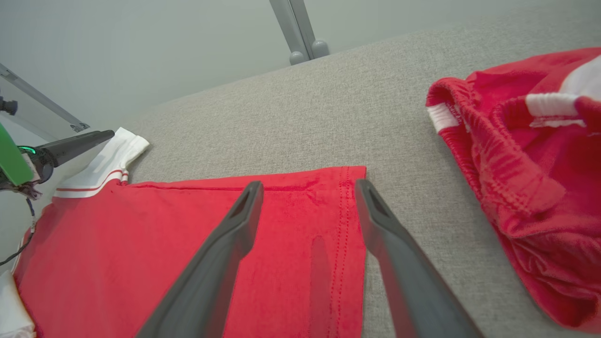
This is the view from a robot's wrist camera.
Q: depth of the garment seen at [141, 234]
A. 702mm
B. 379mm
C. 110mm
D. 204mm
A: D
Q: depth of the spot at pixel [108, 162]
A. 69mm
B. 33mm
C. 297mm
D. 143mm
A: C
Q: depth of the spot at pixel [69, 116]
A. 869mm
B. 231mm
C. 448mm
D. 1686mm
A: A
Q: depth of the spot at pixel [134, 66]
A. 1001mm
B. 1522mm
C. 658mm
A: C
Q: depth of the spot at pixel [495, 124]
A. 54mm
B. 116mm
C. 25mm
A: B
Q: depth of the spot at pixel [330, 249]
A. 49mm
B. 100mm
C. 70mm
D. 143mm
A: D
